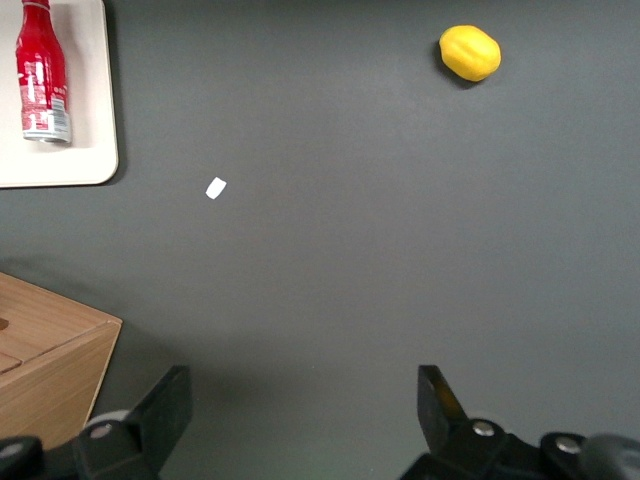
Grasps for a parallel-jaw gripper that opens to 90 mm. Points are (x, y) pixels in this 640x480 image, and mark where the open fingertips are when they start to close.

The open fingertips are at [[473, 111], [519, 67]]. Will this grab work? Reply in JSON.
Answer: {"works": false, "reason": "misses"}

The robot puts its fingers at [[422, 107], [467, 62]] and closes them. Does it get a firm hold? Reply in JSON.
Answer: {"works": false, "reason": "finger_hits_object"}

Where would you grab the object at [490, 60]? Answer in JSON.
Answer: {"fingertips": [[465, 23], [477, 90]]}

